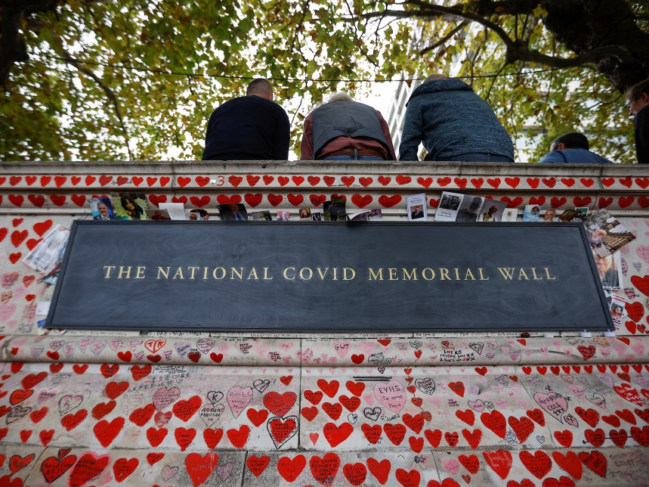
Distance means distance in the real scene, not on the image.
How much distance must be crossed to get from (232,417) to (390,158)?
7.86 feet

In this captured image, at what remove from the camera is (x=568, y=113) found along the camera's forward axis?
7.95 metres

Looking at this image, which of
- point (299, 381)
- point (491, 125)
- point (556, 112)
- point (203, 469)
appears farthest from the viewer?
point (556, 112)

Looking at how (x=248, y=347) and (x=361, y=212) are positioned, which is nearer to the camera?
(x=248, y=347)

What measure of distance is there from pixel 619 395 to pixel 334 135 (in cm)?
264

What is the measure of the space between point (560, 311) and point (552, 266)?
0.32 meters

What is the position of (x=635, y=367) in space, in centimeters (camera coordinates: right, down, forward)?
(199, 79, 229)

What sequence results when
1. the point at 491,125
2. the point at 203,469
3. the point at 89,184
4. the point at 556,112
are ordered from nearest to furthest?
the point at 203,469 → the point at 89,184 → the point at 491,125 → the point at 556,112

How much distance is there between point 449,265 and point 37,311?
9.26ft

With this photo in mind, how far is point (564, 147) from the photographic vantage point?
381 centimetres

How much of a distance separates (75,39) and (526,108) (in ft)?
28.3

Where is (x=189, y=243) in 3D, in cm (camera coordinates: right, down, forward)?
(-97, 0, 244)

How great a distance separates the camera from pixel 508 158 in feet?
9.77

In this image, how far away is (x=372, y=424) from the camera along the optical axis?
75.5 inches

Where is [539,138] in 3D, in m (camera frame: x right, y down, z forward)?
(10.04, -4.91, 16.68)

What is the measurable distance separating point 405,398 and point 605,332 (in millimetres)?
1495

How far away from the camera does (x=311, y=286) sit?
2.33 m

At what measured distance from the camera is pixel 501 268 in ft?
8.08

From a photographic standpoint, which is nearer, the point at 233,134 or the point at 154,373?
the point at 154,373

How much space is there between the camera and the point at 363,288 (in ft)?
7.68

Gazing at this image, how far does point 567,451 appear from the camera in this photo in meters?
1.89

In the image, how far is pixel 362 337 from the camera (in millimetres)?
2245

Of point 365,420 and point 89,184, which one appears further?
point 89,184
